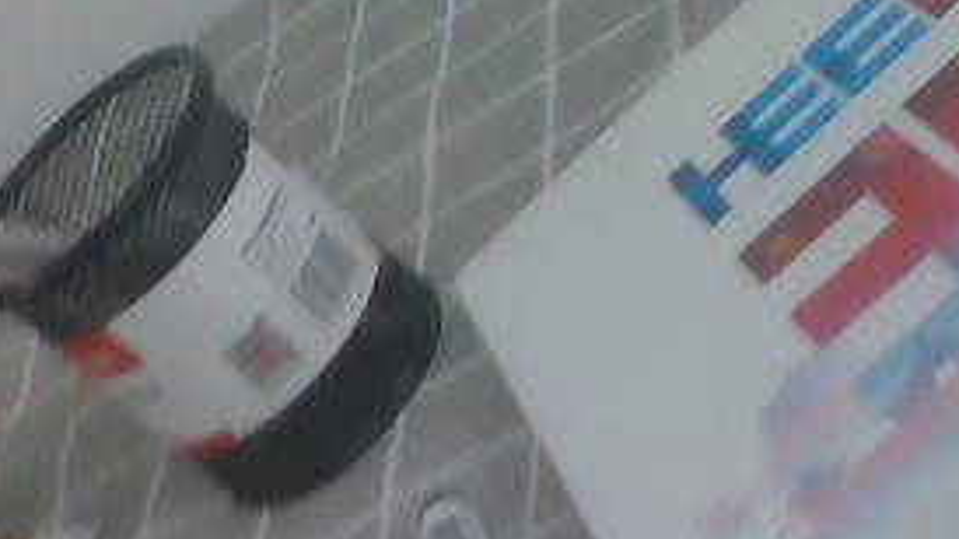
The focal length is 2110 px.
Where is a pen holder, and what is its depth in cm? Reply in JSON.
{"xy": [208, 281], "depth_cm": 54.1}
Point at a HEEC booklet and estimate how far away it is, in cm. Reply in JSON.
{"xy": [939, 306], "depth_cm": 41.1}
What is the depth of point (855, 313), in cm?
42.8
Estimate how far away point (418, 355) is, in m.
0.566
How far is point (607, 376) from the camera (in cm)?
47.3
